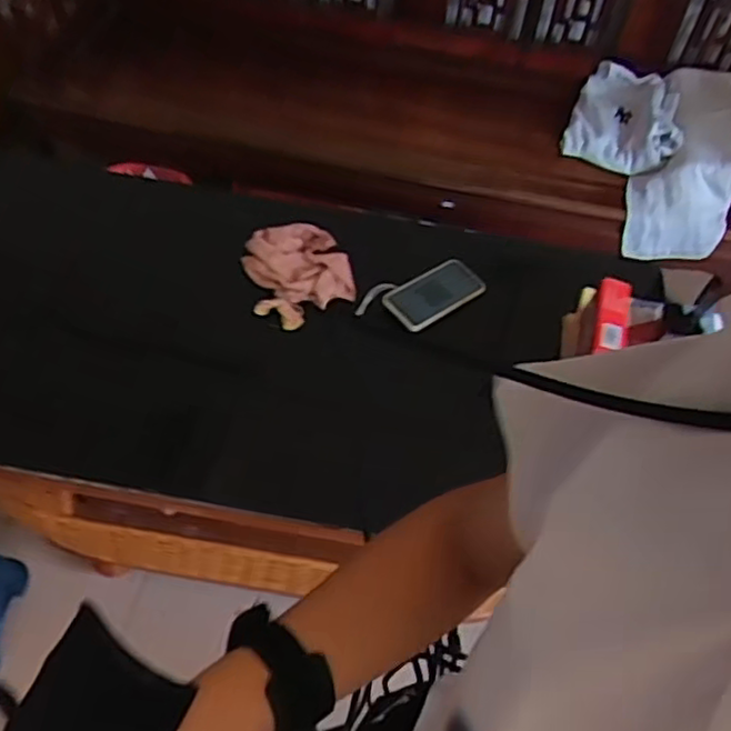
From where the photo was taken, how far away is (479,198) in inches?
65.65

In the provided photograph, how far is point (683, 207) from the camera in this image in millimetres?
1602

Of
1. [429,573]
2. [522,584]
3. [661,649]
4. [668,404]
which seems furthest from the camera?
[429,573]

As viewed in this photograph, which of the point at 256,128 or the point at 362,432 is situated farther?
the point at 256,128

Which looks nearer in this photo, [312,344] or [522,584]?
[522,584]

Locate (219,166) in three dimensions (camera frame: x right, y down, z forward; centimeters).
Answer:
(-34.8, -47.5, 173.8)

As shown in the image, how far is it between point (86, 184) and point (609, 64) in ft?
4.253

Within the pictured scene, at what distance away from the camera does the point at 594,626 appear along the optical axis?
0.780 feet

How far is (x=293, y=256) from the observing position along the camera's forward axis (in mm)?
1213

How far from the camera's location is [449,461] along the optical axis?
1.399m

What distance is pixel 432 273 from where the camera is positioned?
1183mm

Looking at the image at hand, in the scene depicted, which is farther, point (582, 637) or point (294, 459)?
point (294, 459)

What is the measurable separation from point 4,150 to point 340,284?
3.596 feet

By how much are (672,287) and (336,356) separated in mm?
895

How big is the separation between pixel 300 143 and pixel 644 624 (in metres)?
1.519

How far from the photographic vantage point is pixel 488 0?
184.8cm

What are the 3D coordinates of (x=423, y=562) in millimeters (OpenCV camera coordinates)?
(32, 109, 403)

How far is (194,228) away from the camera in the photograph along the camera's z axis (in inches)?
54.02

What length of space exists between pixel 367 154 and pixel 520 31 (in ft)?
2.085

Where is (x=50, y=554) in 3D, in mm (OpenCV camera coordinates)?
(-595, 358, 1379)

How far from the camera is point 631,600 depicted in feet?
0.759

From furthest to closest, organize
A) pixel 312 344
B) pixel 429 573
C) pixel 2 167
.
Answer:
pixel 2 167 > pixel 312 344 > pixel 429 573

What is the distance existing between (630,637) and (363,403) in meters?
1.133
